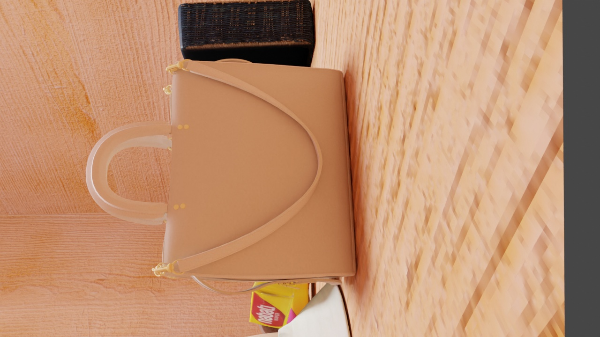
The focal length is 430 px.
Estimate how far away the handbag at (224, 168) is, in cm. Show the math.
Edge pixels: (85, 175), (349, 175)
Physical size ≈ 21.4 cm
Apparent size = 349 - 85 = 264 px
Depth = focal length · physical size / apparent size = 430 · 21.4 / 264 = 34.9 cm
